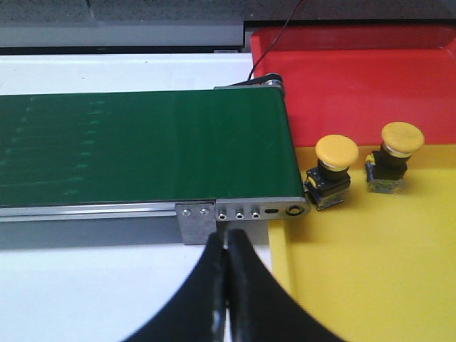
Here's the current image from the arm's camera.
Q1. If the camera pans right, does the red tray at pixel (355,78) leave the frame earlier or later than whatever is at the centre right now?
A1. later

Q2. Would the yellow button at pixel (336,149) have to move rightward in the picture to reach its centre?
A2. no

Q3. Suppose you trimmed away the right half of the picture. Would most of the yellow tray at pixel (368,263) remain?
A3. no

